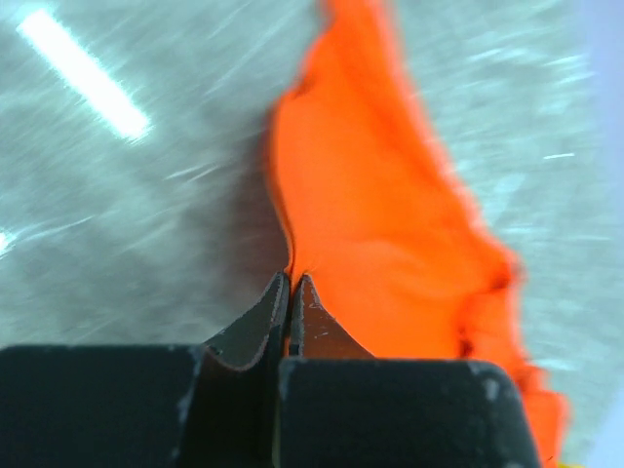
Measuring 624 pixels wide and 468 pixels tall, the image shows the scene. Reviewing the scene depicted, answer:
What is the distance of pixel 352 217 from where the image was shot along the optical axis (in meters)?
0.298

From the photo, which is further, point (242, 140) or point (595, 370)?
point (595, 370)

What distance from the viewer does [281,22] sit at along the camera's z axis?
0.828ft

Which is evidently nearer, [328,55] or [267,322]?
[267,322]

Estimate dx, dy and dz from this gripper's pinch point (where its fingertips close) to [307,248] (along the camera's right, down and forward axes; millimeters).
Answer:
(4, -9, 132)

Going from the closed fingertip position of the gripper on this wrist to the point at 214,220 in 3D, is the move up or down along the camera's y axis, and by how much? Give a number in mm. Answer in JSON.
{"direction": "up", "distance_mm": 28}

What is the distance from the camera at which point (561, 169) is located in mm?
466

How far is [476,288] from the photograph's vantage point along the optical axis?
15.54 inches

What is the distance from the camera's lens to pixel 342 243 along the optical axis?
298 millimetres

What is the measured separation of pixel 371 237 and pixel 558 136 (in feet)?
0.998

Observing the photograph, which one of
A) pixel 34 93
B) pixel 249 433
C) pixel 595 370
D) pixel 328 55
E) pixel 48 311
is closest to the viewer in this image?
pixel 249 433

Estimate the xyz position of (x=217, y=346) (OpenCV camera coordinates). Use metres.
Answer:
(-0.019, 0.023, 0.078)

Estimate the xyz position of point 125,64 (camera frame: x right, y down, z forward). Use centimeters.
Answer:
(-10.4, -9.6, 21.2)

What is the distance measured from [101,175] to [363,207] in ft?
0.600

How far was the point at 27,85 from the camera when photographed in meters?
0.192

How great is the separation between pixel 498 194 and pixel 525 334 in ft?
0.700

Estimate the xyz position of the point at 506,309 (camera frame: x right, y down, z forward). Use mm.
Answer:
(217, 81, 419)

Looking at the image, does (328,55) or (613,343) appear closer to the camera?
(328,55)

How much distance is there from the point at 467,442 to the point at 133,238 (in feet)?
0.775

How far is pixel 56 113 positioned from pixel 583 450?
93.0 centimetres

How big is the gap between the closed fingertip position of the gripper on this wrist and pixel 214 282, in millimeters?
131

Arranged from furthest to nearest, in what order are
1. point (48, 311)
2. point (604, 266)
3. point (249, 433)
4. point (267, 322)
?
point (604, 266) → point (48, 311) → point (267, 322) → point (249, 433)

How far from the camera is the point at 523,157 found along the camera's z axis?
42.1 cm

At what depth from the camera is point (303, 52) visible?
26.5 cm

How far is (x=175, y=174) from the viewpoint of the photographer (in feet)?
0.778

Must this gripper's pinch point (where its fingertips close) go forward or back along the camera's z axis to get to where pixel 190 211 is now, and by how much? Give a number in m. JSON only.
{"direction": "forward", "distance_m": 0.097}

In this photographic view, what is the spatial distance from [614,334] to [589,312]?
13.4cm
